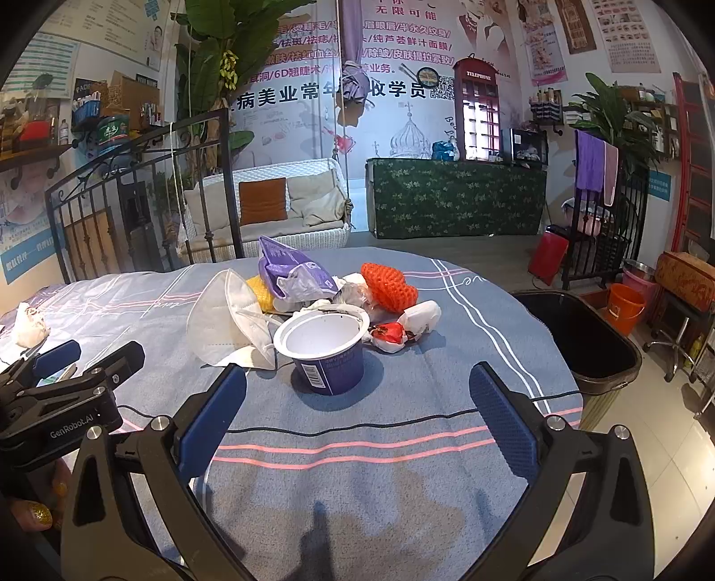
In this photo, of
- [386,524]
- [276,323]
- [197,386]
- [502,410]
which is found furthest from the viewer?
[276,323]

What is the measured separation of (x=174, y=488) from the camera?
3.9cm

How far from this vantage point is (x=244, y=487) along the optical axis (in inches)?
5.90

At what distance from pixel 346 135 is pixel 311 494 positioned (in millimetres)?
2772

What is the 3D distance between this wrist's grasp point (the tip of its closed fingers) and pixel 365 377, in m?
0.136

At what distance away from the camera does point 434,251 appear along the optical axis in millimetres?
2101

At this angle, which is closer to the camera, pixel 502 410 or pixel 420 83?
pixel 502 410

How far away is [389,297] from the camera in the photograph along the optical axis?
0.350 meters

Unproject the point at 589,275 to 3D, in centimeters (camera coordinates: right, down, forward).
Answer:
(148.4, -9.4, 132.3)

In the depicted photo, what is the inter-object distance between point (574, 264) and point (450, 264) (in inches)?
55.59

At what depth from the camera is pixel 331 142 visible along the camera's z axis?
2.392 metres

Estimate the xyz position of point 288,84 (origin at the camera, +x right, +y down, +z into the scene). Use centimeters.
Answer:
(-70.3, -199.6, 206.6)

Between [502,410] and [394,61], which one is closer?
[502,410]

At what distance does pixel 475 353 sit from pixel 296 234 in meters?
1.375

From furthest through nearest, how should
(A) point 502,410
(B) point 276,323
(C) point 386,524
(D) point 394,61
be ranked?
(D) point 394,61
(B) point 276,323
(C) point 386,524
(A) point 502,410

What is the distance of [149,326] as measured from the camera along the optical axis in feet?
1.200

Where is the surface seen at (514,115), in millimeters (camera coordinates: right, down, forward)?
(1748, -1966, 2288)

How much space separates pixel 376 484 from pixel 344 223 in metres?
1.483

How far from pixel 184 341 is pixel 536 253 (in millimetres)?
1952

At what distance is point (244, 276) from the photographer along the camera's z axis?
0.560 metres

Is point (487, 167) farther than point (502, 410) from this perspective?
Yes

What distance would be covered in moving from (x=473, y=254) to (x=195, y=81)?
255.4cm

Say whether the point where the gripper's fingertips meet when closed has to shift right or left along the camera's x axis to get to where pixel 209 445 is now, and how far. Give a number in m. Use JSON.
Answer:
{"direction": "left", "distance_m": 0.050}

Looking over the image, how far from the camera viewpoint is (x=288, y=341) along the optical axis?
25.0cm

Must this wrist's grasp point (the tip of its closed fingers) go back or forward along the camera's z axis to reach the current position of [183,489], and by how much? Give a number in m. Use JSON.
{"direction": "back", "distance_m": 0.089}

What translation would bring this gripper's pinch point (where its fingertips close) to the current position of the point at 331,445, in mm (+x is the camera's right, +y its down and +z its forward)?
(-23, 83, 58)

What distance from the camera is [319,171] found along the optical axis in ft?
6.135
